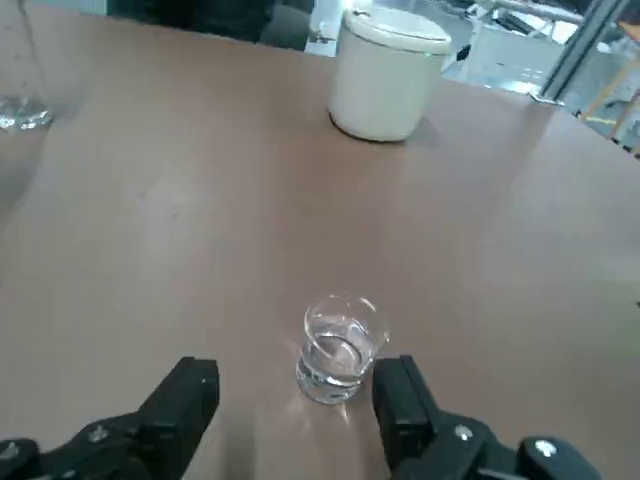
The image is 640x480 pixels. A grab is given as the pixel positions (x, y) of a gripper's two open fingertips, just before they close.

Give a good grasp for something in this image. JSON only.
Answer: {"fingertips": [[286, 335], [383, 354]]}

